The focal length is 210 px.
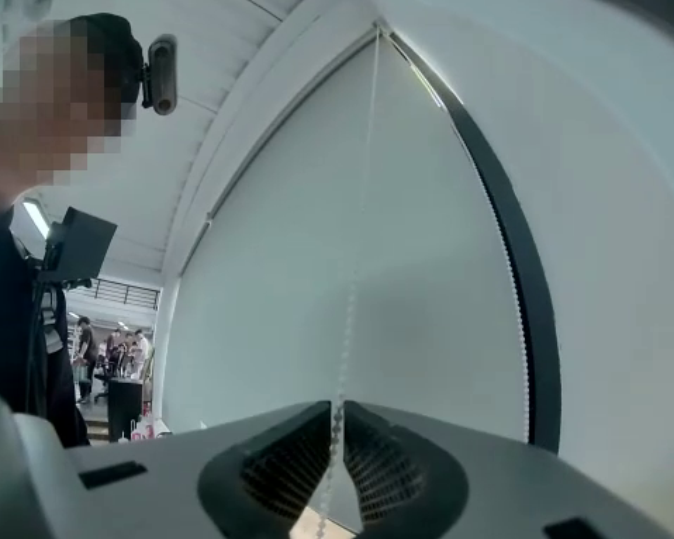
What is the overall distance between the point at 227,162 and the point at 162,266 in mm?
2978

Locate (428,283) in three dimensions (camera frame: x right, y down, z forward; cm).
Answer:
(14.8, 2.0, 32.7)

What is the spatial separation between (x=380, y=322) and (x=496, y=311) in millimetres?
189

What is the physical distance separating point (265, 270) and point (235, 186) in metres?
1.009

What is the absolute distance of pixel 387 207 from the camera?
1.406 ft

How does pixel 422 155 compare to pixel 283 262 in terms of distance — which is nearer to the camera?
pixel 422 155

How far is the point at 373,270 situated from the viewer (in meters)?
0.410

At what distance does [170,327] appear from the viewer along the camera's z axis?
2368 mm

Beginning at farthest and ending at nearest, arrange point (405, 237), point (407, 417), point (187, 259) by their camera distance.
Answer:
point (187, 259)
point (405, 237)
point (407, 417)

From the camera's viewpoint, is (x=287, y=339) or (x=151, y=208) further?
(x=151, y=208)

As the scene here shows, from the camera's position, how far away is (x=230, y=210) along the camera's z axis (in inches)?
52.12

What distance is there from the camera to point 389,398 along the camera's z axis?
12.18 inches

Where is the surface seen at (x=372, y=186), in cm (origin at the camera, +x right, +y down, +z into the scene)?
(7.9, -19.0, 47.4)

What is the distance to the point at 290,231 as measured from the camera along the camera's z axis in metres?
0.673

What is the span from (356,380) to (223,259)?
3.557 ft

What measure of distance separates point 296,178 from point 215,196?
113.9 centimetres

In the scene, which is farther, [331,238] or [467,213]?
[331,238]

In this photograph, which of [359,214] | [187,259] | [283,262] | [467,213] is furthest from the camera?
[187,259]

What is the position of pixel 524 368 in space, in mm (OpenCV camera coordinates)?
(240, 117, 198)

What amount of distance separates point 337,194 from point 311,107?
0.650m

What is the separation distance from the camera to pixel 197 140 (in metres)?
1.383

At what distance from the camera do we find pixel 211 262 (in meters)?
1.363

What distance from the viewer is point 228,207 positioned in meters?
1.369
